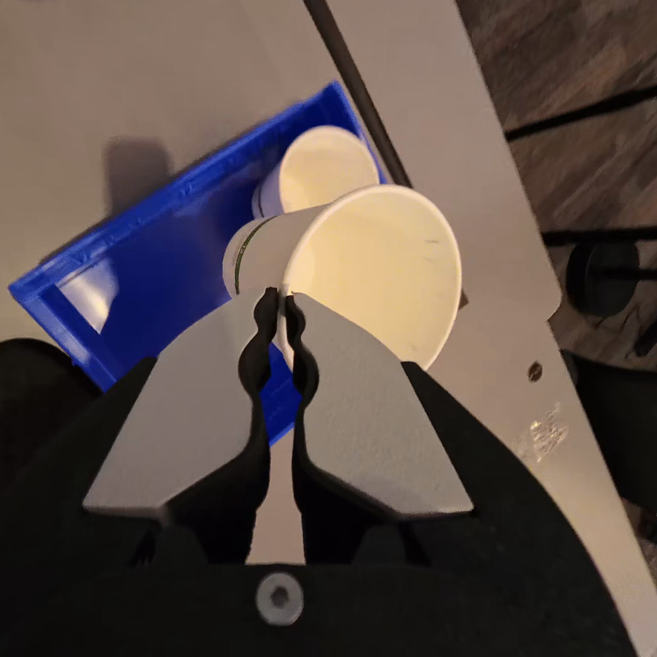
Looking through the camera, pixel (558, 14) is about 155cm away.
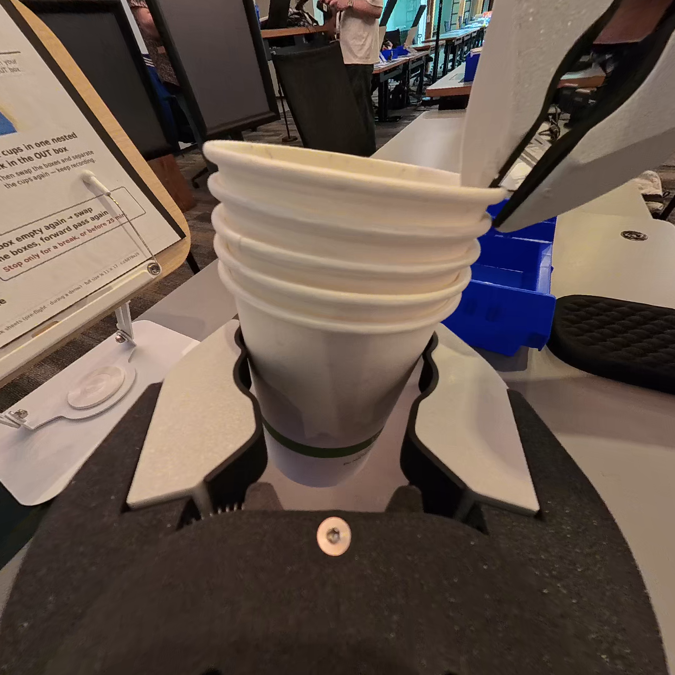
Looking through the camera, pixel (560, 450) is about 7cm away.
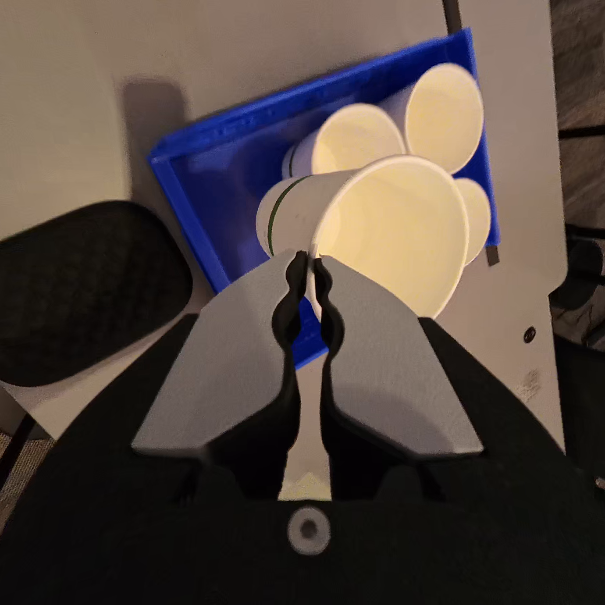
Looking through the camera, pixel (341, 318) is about 9cm away.
